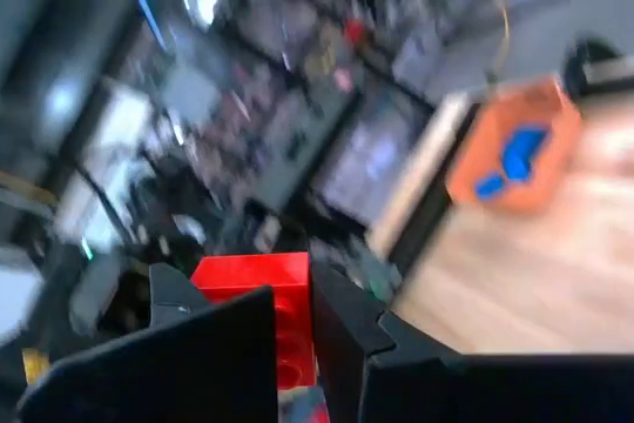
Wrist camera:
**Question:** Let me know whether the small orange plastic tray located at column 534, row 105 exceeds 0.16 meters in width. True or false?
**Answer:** false

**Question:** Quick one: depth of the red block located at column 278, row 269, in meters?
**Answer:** about 0.102 meters

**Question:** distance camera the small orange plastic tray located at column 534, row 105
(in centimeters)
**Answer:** about 46.4 centimeters

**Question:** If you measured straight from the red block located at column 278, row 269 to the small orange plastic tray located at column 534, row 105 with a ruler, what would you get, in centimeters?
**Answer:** about 50.2 centimeters

